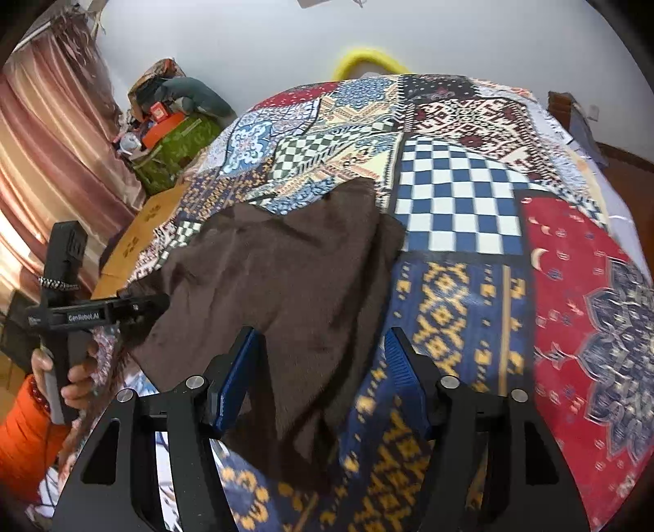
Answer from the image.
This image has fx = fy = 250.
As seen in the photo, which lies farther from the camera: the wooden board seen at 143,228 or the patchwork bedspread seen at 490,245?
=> The wooden board
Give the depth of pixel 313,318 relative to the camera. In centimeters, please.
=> 12.5 centimeters
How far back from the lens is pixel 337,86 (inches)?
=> 18.0 inches
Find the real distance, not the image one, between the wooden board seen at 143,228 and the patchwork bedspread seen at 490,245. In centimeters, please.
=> 82.6 centimeters
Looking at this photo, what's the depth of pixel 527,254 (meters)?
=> 0.107 meters
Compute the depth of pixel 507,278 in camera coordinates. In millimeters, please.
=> 109 millimeters
